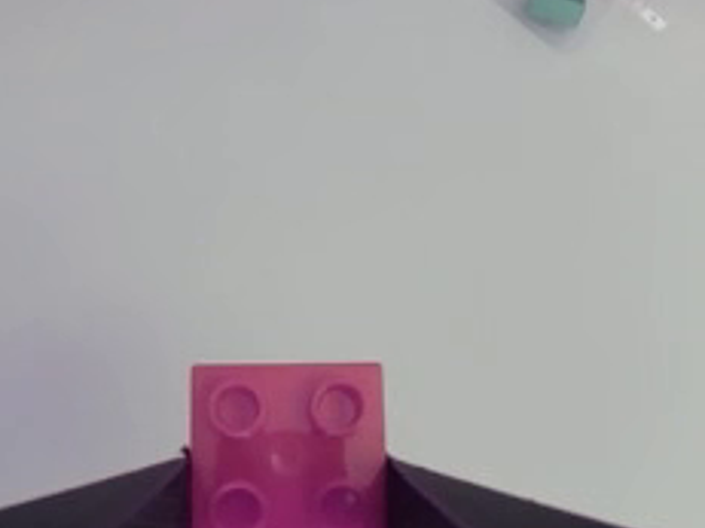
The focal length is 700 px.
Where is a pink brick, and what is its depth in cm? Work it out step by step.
Pixel: (288, 450)
Edges: (190, 457), (383, 457)
Span in the image = 383 - 190 = 193 px
Real span ≈ 3.0 cm
Depth = focal length × real span / span in the image = 700 × 3.0 / 193 = 10.9 cm
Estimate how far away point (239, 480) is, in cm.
10.6
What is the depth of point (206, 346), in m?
0.277
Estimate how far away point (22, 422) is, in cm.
25.6
